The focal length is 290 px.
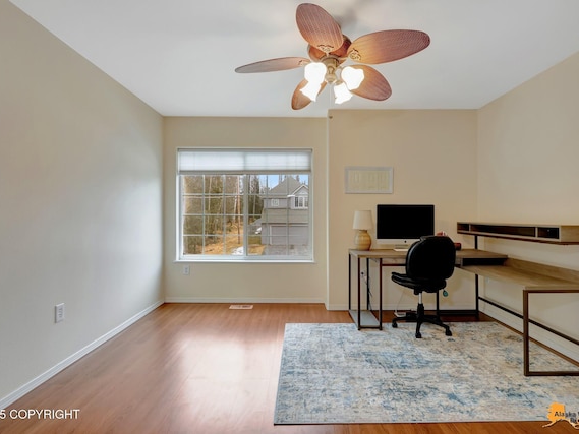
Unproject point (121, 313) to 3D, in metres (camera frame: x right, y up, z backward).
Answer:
(-1.73, -1.00, -3.04)

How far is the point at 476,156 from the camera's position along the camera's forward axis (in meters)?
3.61

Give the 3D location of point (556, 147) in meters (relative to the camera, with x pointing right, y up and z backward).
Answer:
(2.34, 0.61, -2.51)

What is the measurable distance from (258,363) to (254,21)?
254 centimetres

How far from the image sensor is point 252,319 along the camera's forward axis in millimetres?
3341

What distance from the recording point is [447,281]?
3.61m

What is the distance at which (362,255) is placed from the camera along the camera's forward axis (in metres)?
3.09

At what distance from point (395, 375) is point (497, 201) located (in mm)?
2370

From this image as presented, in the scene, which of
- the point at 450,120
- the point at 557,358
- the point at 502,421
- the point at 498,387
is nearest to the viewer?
the point at 502,421

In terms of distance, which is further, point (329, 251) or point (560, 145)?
point (329, 251)

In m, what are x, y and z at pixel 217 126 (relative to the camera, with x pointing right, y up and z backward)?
(-0.97, 1.22, -3.95)

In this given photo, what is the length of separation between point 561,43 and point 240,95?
2.79 metres

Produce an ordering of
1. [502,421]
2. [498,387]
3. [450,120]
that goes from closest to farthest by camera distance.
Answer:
[502,421] → [498,387] → [450,120]

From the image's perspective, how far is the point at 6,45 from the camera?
1840 millimetres

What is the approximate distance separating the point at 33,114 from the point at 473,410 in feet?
11.3

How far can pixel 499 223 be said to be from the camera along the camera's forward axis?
3032 mm

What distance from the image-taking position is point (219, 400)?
188 cm

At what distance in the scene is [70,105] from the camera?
7.71ft

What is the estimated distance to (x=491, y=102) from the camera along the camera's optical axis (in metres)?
3.34

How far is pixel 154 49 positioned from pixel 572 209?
3645mm

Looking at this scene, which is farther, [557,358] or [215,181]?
[215,181]

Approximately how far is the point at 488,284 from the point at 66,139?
4.50 metres

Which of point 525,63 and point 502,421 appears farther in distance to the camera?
point 525,63
